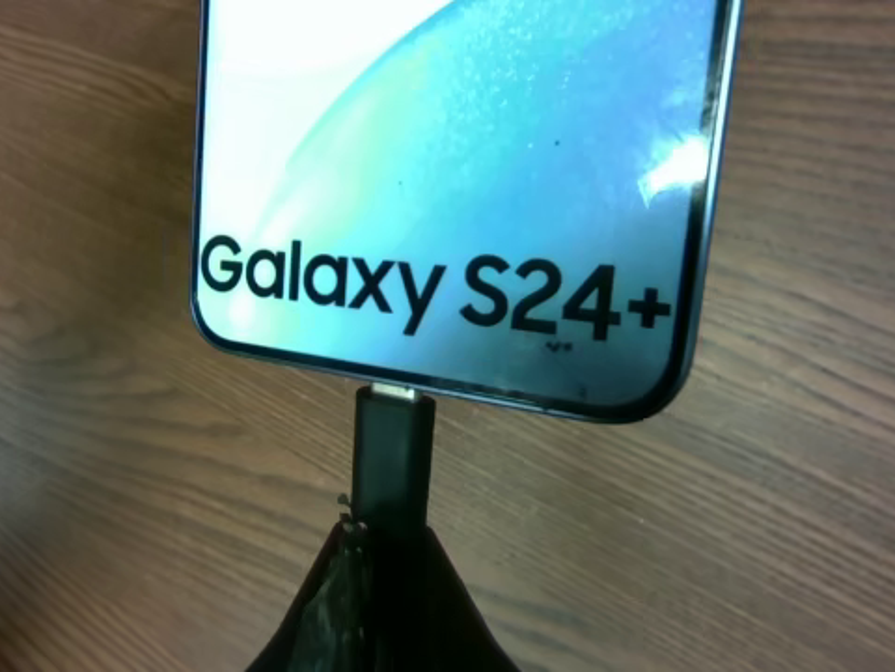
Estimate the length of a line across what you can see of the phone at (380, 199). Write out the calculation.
Real span ≈ 6.6 cm
Opposite edges: (197, 193), (713, 212)
Span in pixels = √((713 - 197)² + (212 - 193)²) = 516 px
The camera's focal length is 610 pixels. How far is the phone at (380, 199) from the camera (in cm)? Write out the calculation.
Depth = focal length × real span / span in pixels = 610 × 6.6 / 516 = 7.8 cm
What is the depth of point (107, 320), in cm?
35.1
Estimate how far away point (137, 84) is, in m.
0.37
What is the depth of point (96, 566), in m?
0.33
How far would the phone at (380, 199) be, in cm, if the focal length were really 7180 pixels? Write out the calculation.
Depth = focal length × real span / span in pixels = 7180 × 6.6 / 516 = 91.8 cm
